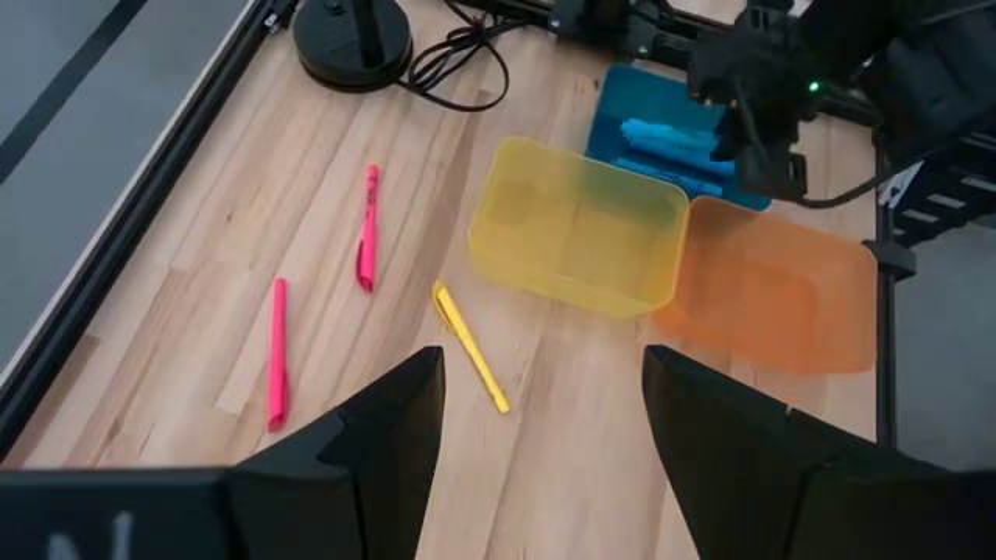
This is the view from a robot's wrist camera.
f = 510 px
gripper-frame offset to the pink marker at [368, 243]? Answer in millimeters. Left by 139 millimeters, down by 71 millimeters and forward by 367 millimeters.
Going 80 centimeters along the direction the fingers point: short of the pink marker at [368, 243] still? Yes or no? No.
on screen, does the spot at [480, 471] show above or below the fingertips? Below.
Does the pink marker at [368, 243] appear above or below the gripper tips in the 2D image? Above.
